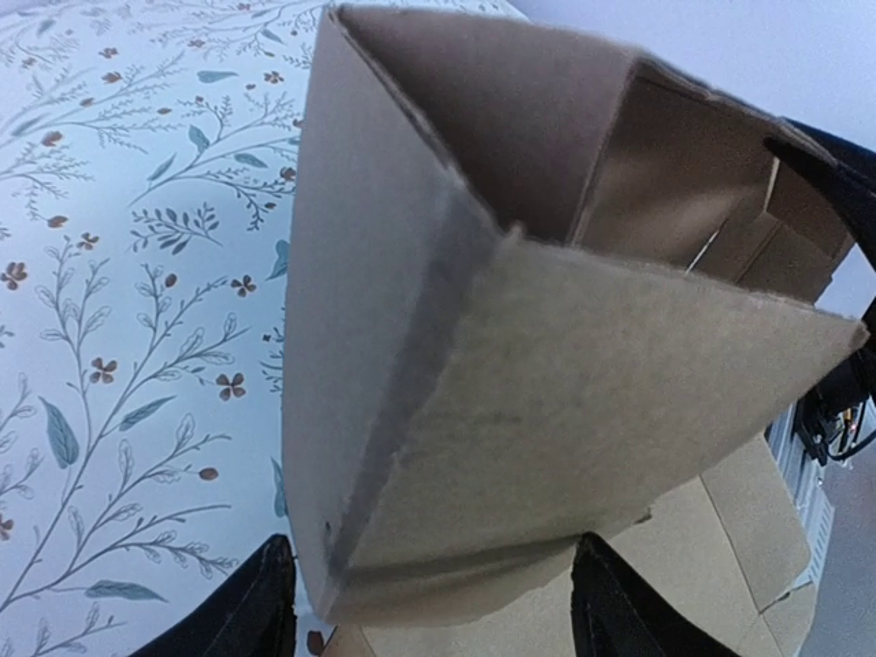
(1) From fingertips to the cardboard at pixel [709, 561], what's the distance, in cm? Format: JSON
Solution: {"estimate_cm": 26.3}
